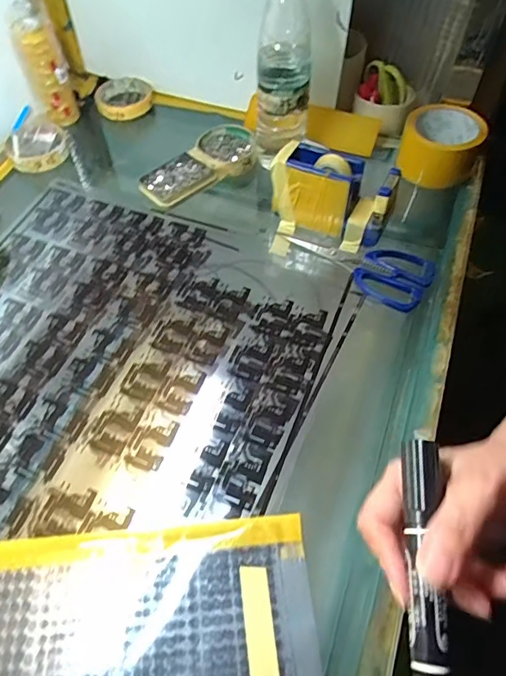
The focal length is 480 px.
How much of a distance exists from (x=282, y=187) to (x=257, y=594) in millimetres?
422

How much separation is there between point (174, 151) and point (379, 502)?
0.704 metres

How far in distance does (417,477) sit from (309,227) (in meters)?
0.390

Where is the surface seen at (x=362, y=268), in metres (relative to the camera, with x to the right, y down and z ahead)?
(0.121, -0.077, 0.542)

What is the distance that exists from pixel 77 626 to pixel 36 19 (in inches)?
28.19

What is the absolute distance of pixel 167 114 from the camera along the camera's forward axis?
77.7cm

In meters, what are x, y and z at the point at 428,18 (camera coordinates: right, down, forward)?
(0.259, -0.472, 0.726)

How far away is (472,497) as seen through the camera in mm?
252

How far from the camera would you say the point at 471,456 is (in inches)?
11.09

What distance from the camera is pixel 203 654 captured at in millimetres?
343

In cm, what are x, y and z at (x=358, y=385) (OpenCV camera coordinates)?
(16.1, 7.2, 74.9)

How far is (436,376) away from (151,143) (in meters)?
0.604

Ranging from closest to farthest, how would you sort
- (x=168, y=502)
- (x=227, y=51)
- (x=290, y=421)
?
1. (x=168, y=502)
2. (x=290, y=421)
3. (x=227, y=51)

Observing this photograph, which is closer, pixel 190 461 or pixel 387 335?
pixel 190 461

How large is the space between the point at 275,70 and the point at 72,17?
0.396 metres

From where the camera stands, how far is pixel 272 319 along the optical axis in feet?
1.686

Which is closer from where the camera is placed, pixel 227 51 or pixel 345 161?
pixel 345 161

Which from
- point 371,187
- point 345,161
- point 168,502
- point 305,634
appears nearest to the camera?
point 305,634

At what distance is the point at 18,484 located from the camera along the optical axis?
16.31 inches

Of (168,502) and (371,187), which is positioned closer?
(168,502)

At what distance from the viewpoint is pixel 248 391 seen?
464 millimetres

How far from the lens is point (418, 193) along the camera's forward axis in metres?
0.667

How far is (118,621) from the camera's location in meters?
0.354
